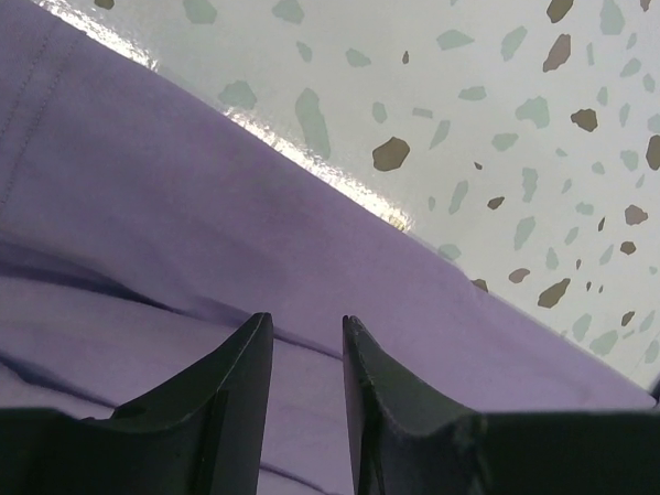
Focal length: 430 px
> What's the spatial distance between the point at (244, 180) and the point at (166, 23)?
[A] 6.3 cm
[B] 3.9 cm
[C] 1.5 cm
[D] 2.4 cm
A
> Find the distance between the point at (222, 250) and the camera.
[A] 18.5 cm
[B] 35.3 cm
A
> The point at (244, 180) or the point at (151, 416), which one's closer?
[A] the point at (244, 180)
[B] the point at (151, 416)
B
